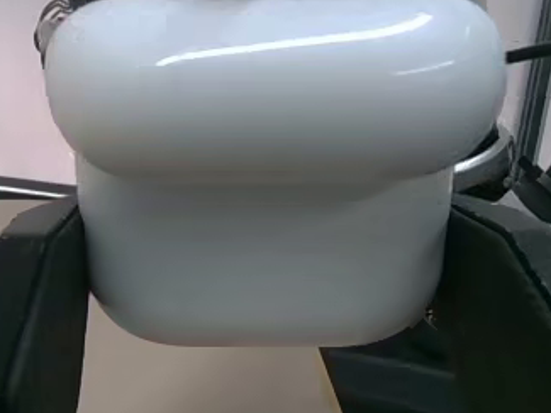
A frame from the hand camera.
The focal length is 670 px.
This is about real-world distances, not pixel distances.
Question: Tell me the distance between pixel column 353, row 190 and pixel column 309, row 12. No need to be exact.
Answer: Estimated: 1 in.

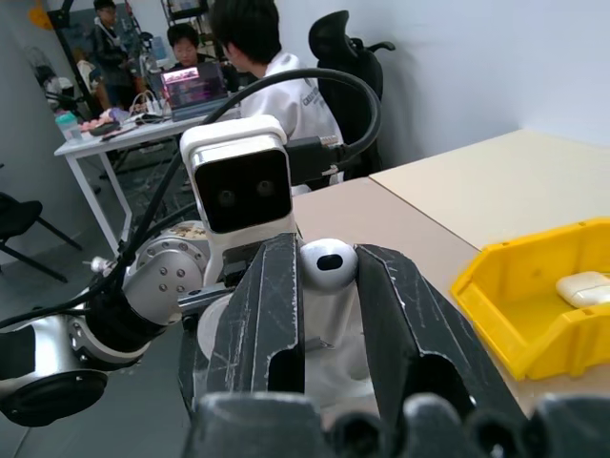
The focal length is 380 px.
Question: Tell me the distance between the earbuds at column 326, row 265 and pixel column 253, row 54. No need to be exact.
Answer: Estimated: 46 in.

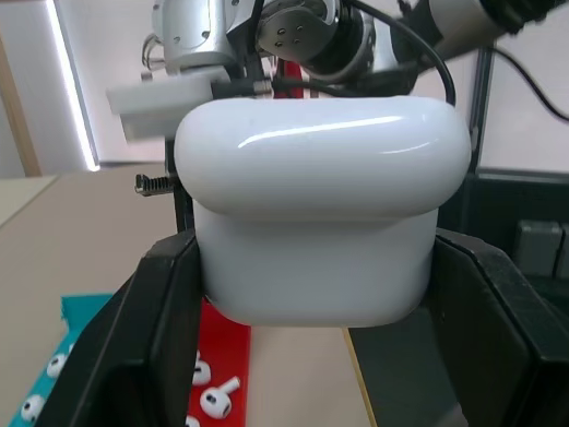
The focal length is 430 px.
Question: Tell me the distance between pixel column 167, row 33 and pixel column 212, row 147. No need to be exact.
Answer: Estimated: 9 in.

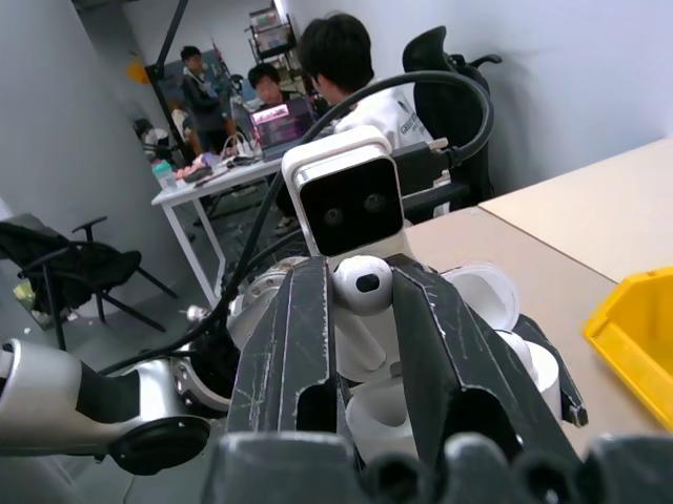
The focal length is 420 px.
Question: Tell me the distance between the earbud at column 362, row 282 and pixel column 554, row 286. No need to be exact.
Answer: Estimated: 18 in.

